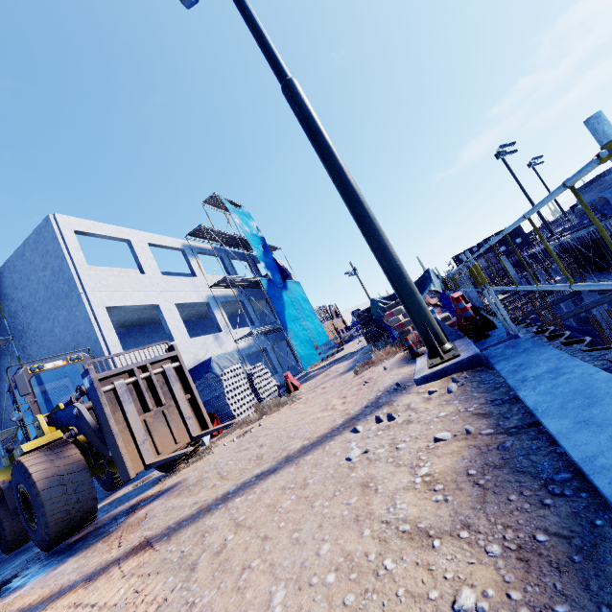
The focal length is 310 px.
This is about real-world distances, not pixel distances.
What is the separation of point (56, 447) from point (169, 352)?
2.87m

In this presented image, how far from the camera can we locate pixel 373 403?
4.69 m

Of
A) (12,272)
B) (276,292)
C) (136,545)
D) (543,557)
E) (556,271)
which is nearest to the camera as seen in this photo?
(543,557)

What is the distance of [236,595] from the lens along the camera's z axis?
79.2 inches

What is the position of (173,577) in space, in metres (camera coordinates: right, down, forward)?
(-1.15, 2.35, 2.65)

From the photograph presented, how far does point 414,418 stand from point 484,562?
80.8 inches

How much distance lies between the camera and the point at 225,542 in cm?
280

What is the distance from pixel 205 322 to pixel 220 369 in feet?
48.1

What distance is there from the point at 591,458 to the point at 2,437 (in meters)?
19.9

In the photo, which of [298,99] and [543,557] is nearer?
[543,557]

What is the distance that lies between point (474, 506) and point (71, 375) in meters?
12.3

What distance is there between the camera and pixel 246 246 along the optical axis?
27.3 metres

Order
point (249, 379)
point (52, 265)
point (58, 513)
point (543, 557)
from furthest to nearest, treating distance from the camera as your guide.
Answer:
point (52, 265) → point (249, 379) → point (58, 513) → point (543, 557)

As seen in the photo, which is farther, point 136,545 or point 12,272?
point 12,272

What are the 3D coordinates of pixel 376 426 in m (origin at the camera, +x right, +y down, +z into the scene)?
(0.87, 1.49, 3.80)

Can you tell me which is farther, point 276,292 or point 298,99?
point 276,292

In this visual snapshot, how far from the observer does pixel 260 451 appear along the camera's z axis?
6005mm

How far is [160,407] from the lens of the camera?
6.34 m

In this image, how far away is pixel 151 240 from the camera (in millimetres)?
18170

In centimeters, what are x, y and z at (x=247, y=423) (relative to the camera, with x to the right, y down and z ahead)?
(-192, 389, 1012)

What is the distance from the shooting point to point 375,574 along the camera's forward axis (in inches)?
64.5

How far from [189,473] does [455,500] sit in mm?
6708

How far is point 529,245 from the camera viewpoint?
56.6m
